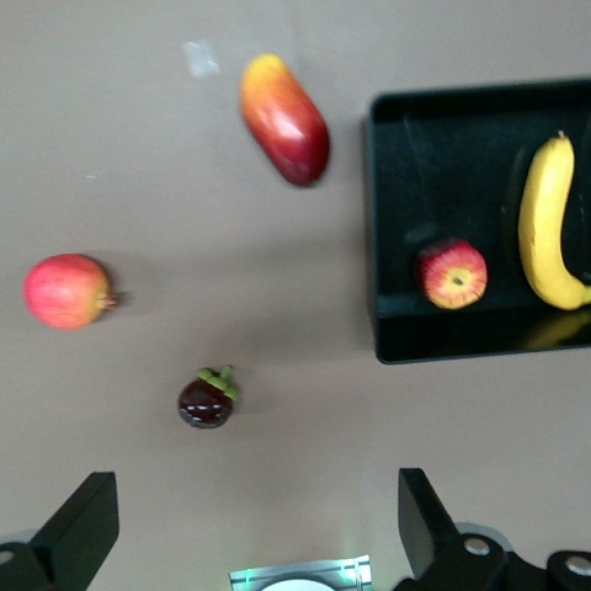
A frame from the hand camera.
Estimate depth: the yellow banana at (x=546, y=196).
Around 46.8 centimeters

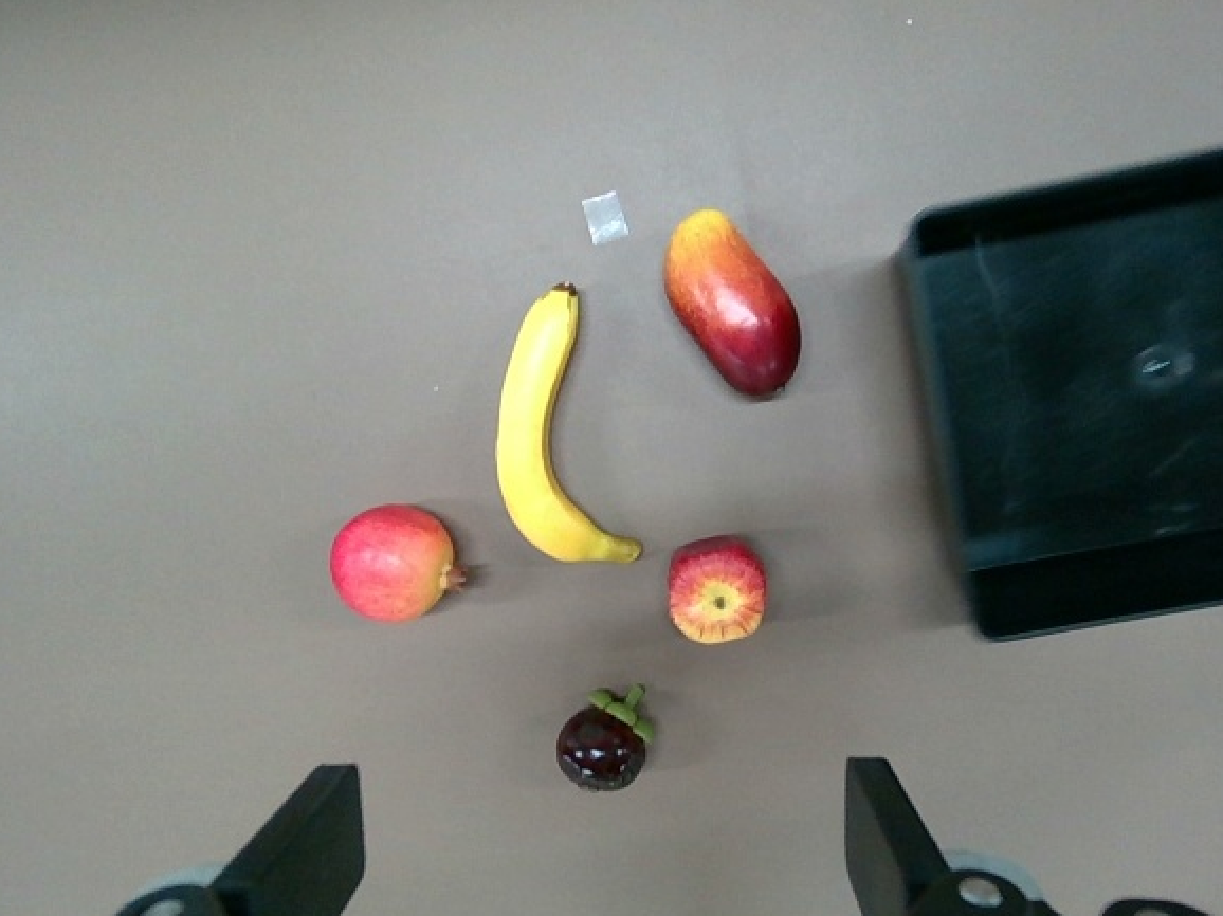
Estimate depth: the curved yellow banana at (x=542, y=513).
Around 53.9 centimeters

